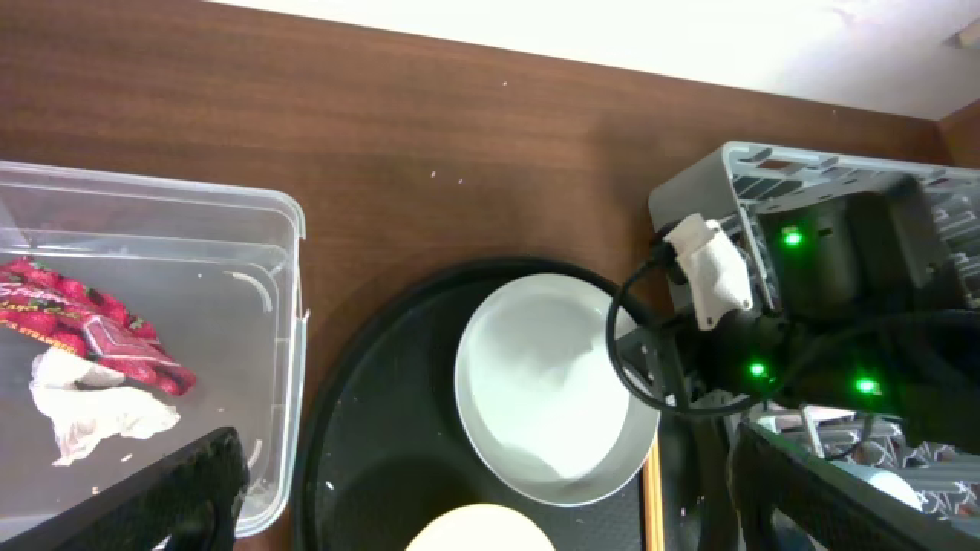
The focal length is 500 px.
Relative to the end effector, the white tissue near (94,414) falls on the left.
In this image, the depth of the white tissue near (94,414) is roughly twenty-nine centimetres.
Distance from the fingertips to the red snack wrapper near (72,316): thirty-three centimetres.
